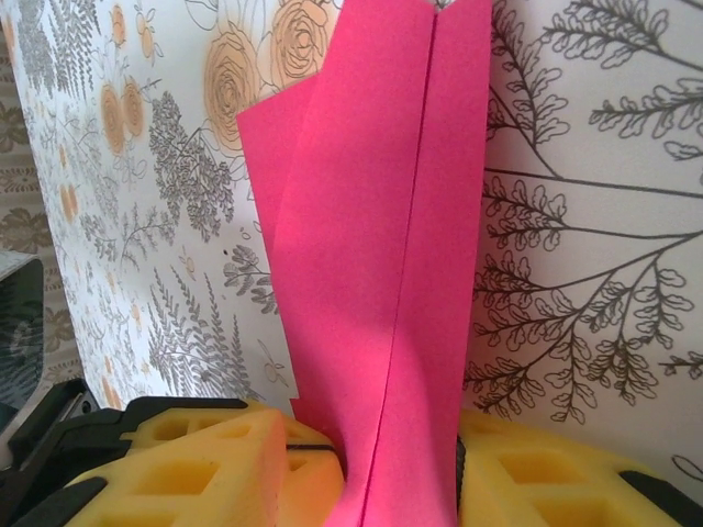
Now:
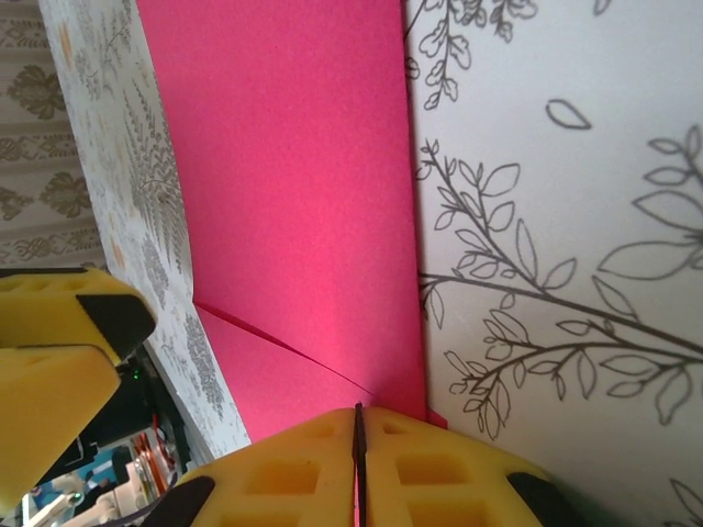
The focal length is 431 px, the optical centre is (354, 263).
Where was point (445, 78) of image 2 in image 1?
[572, 406]
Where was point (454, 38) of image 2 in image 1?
[579, 385]
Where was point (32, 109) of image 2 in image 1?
[15, 249]
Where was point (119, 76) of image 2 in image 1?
[150, 256]
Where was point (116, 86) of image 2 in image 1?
[144, 262]
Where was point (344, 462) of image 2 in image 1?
on the gripper
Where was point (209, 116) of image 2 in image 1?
[297, 349]
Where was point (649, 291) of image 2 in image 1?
out of view
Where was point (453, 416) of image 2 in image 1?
moved
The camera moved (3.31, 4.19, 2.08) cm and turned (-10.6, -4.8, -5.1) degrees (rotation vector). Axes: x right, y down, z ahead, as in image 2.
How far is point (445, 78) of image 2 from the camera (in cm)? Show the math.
In image 1: (572, 406)
Lens distortion: small
Without the rotation = (572, 406) rotated by (10.6, 4.8, 5.1) degrees = (597, 346)
Parallax in y = 346 − 78 = 268 px
Pixels from centre = 346 − 263 = 83 px
Depth = (focal length × move down − pixels from centre × move ahead) / parallax = (431 × 4.19 − 83 × 2.08) / 268 = (1805.89 − 172.64) / 268 = 1633.25 / 268 = 6.1 cm
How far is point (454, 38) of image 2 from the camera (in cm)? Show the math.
In image 1: (579, 385)
Lens distortion: small
Without the rotation = (579, 385) rotated by (10.6, 4.8, 5.1) degrees = (609, 327)
Parallax in y = 327 − 38 = 289 px
Pixels from centre = 327 − 263 = 64 px
Depth = (focal length × move down − pixels from centre × move ahead) / parallax = (431 × 4.19 − 64 × 2.08) / 289 = (1805.89 − 133.12) / 289 = 1672.77 / 289 = 5.8 cm
